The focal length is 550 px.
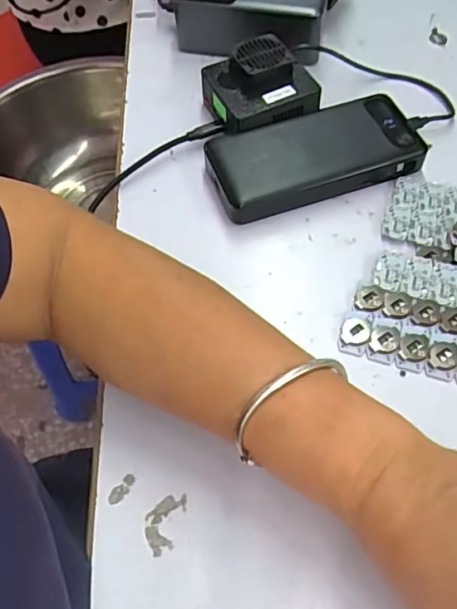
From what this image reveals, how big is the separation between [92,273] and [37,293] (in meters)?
0.028

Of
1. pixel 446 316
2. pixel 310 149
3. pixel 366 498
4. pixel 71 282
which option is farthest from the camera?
pixel 310 149

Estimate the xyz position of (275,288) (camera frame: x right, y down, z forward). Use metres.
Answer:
(0.032, -0.011, 0.372)

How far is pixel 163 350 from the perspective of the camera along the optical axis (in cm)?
26.9

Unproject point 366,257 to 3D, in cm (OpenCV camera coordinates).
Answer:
(9.7, -3.3, 38.0)

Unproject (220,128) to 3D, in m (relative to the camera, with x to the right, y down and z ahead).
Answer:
(-0.006, -0.139, 0.429)

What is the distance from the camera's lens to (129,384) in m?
0.280

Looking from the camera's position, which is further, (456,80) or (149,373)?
(456,80)

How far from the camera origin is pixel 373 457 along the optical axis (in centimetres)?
23.6

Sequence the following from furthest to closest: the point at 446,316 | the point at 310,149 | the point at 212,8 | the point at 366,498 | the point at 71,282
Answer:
the point at 212,8 → the point at 310,149 → the point at 446,316 → the point at 71,282 → the point at 366,498

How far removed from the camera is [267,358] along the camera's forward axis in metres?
0.262

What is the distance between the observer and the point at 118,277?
0.877 ft

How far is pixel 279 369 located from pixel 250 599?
0.120 m

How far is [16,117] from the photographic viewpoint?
830mm

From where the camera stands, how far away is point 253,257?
1.264 ft

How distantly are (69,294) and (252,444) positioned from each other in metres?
0.115

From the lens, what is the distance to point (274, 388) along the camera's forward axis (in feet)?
0.831

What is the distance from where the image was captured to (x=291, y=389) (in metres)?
0.254

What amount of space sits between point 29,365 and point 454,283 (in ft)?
3.245

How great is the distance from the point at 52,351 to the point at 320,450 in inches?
33.84

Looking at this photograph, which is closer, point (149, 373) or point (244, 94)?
point (149, 373)

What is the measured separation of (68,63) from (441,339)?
2.362 ft
